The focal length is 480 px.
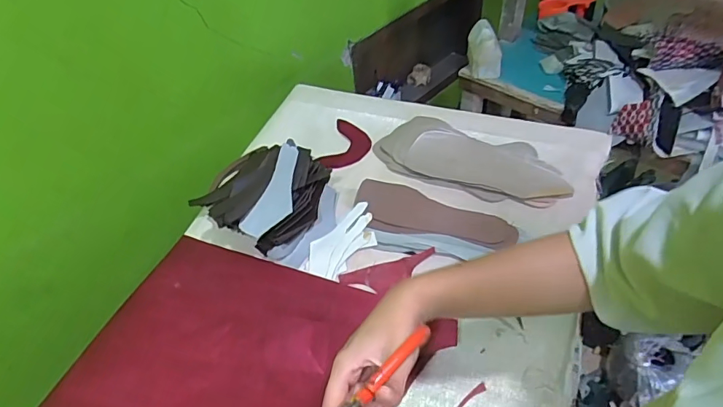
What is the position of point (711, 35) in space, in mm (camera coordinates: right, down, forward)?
(741, -356, 1025)

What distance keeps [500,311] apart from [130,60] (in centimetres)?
85.8

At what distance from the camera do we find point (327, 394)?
0.390 m

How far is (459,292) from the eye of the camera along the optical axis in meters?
0.427

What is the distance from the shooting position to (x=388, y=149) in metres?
0.846

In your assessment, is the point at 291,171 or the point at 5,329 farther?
the point at 5,329

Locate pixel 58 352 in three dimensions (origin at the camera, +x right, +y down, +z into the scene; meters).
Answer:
(-0.691, 0.340, 1.105)

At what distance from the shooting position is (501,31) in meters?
1.258

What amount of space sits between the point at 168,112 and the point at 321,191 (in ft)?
1.677

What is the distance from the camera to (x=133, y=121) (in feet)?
3.358

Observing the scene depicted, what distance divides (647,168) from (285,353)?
31.65 inches

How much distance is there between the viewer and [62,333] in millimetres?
1091

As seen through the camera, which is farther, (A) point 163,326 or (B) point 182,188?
(B) point 182,188

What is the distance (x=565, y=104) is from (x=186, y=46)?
815mm

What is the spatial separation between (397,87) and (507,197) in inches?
37.96

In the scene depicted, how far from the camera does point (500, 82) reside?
1.149 meters

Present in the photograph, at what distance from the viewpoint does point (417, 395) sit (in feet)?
1.885

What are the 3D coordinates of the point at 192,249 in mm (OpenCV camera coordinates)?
(-264, 71, 758)

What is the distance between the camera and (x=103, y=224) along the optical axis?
1083 millimetres

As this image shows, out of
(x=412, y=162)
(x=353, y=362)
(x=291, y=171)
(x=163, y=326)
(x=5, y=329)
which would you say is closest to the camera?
(x=353, y=362)

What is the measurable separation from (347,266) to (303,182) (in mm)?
145

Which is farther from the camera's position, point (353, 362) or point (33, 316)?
point (33, 316)

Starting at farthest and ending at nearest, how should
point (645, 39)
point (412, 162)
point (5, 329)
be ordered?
point (645, 39), point (5, 329), point (412, 162)
